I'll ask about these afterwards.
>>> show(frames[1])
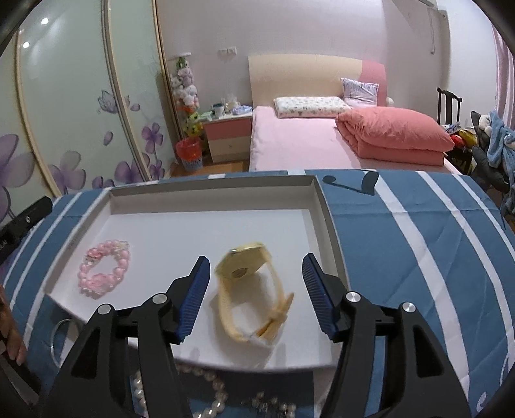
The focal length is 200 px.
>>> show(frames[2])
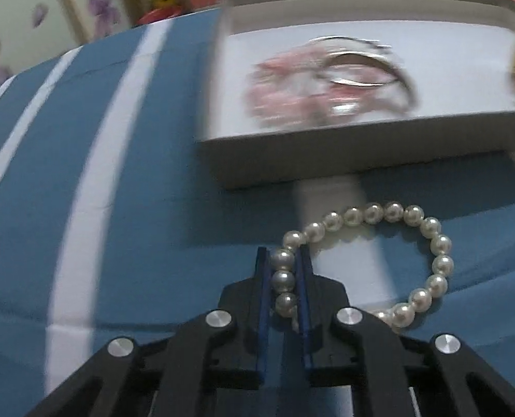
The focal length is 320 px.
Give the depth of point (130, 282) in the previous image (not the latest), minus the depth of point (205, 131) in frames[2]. 4.3 cm.
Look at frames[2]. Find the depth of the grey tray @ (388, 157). Approximately 14.0 cm.
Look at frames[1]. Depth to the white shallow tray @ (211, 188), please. Approximately 25.9 cm.
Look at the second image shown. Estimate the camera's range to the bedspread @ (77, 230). Approximately 15.7 cm.
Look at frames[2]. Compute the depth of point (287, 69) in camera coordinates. Approximately 19.5 cm.
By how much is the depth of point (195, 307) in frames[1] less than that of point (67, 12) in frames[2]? 93.2 cm.
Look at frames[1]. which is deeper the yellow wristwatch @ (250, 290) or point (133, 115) Point (133, 115).
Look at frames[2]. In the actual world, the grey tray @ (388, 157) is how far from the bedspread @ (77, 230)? Approximately 16.7 cm.
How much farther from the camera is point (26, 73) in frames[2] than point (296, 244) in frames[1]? 12.4 cm.
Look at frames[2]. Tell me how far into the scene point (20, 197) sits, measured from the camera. Approximately 18.2 cm.
